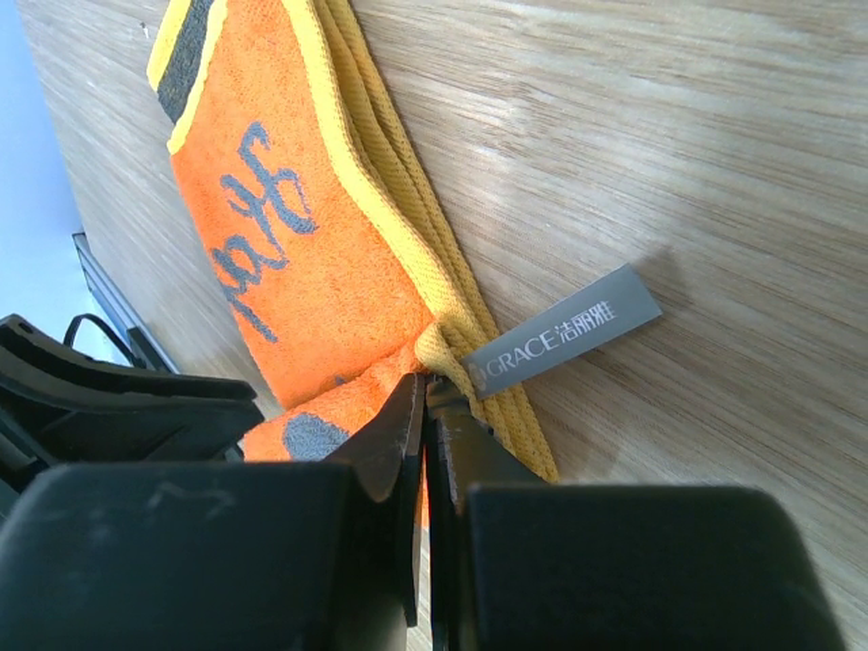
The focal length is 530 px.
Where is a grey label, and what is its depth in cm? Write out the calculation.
Location: (604, 311)
Opposite edges: (547, 310), (572, 358)
Size in pixels = √((572 - 547)² + (358 - 310)²) = 54 px
Actual size ≈ 1.2 cm
Distance from the camera = focal length · actual size / size in pixels = 530 · 1.2 / 54 = 11.8 cm
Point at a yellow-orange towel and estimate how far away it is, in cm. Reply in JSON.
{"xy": [345, 277], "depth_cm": 16.8}
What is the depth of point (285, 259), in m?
0.19
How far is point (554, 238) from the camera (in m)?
0.12
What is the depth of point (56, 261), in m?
0.65
